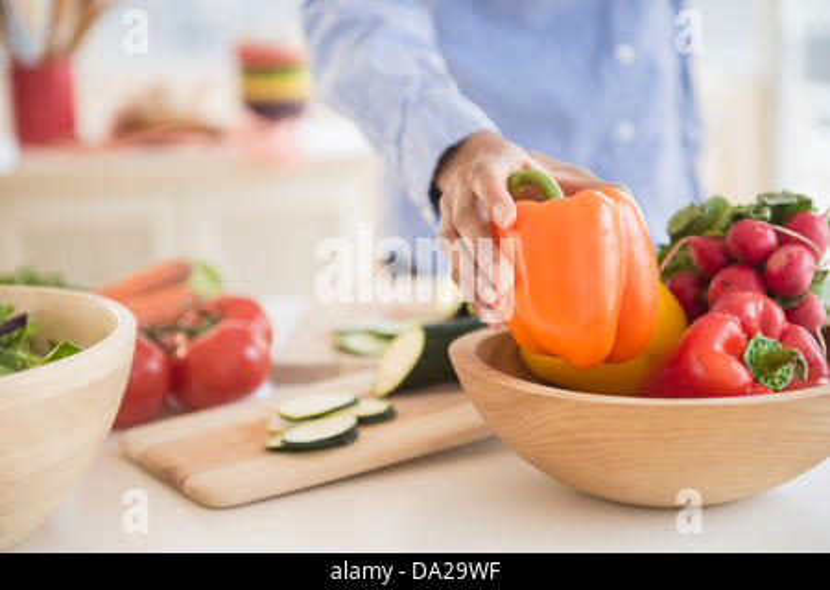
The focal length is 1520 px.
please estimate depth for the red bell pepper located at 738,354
0.842 meters
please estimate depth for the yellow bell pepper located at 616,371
0.897 meters
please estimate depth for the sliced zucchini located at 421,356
1.011 meters
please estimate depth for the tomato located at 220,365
1.048 meters
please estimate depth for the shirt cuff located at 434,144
0.998 meters
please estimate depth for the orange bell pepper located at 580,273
0.862 meters
